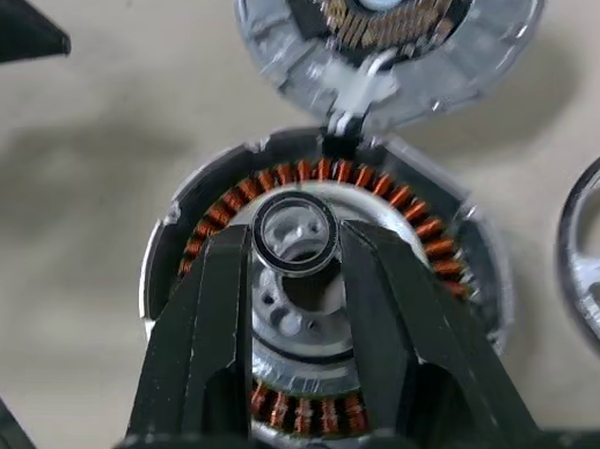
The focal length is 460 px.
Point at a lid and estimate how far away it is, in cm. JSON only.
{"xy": [382, 17], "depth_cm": 14.1}
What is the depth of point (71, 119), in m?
0.204
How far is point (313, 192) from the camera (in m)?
0.132
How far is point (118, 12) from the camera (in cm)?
23.3
